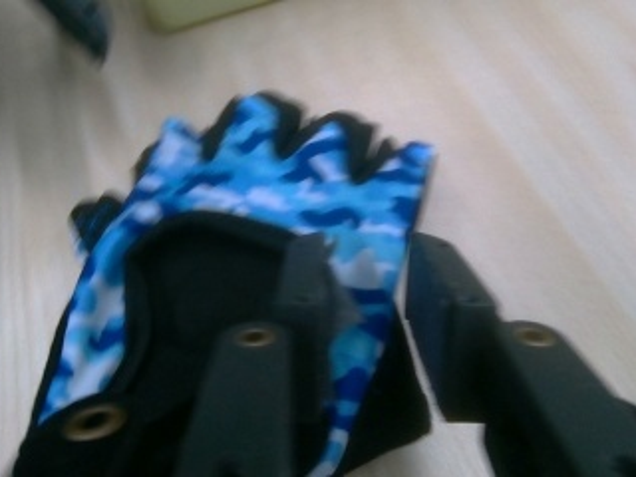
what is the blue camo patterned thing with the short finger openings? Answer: it's a fingerless glove.
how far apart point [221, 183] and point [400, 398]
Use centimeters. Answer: 7.7
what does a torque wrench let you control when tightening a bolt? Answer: it lets you control how much twisting force you put on the bolt.
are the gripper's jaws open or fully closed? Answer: they're open, with a gap between them.
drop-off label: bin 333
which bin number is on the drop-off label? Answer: bin 333
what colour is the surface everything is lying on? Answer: it's a pale beige, like light wood.
